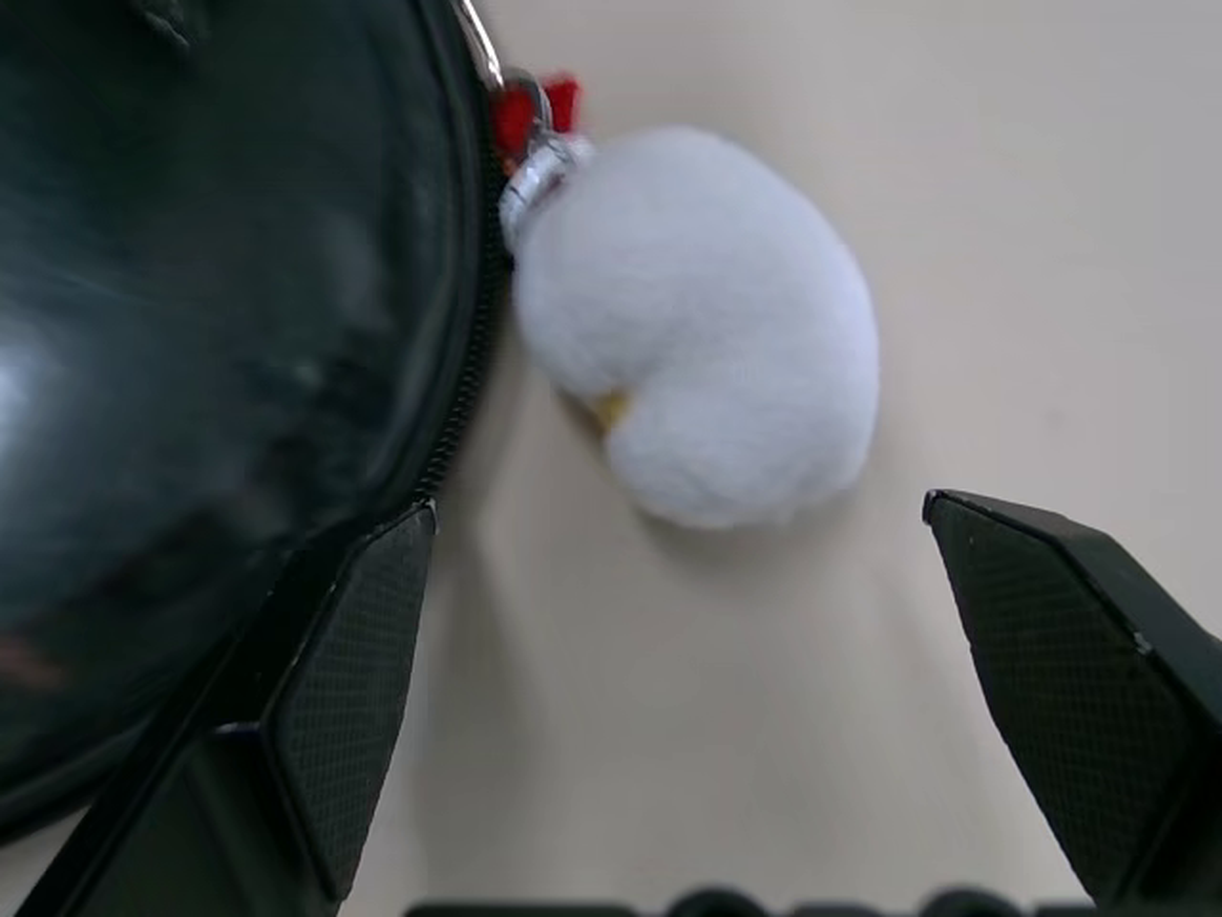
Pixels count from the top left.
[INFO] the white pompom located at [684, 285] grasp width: 4.1 centimetres
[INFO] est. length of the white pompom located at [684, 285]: 6.3 centimetres
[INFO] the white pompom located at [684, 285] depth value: 10.4 centimetres
